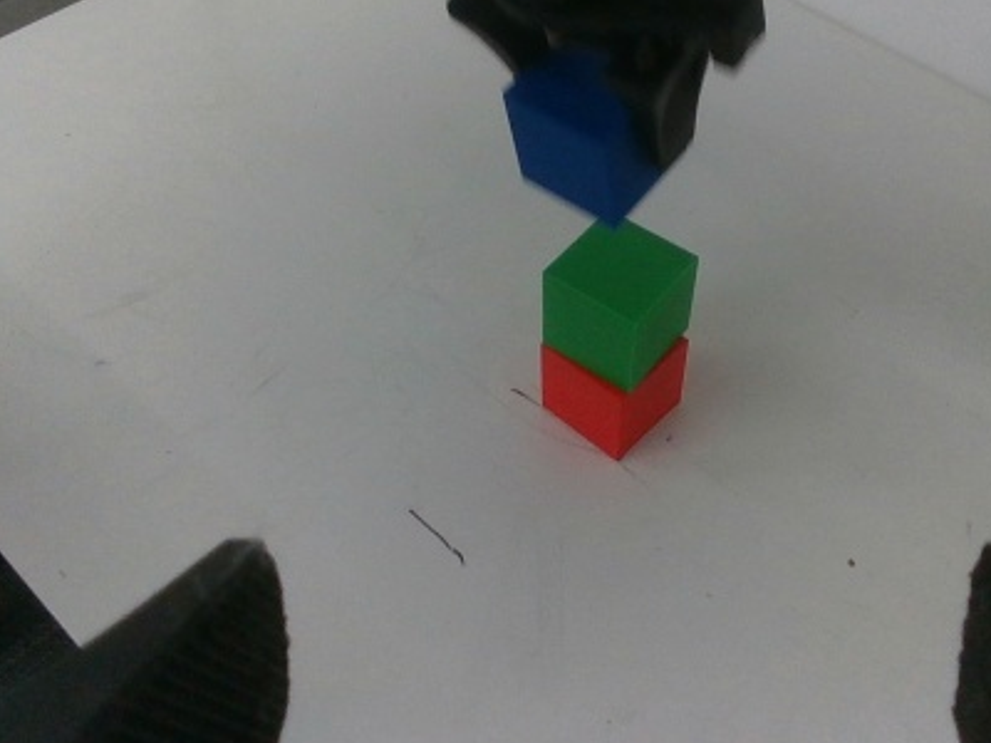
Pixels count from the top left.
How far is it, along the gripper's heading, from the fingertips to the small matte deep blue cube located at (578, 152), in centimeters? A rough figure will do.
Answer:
Roughly 30cm.
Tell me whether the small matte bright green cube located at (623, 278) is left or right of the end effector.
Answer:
Pretty sure it's right.
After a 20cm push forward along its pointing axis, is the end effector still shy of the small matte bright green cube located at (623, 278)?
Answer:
Yes
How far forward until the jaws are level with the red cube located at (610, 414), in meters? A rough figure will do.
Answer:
0.38m ahead.
